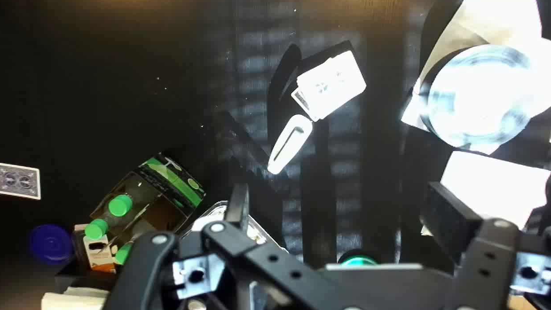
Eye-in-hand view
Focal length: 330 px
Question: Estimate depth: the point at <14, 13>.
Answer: Around 55.3 centimeters.

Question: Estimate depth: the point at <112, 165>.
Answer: Around 60.7 centimeters.

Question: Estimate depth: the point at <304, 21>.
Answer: Around 51.5 centimeters.

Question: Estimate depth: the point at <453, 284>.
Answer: Around 7.9 centimeters.

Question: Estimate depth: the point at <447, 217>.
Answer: Around 13.7 centimeters.

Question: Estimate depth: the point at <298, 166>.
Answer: Around 57.9 centimeters.

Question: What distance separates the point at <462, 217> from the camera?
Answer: Around 12.6 centimeters.

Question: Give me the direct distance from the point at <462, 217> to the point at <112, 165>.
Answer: Around 61.0 centimeters.

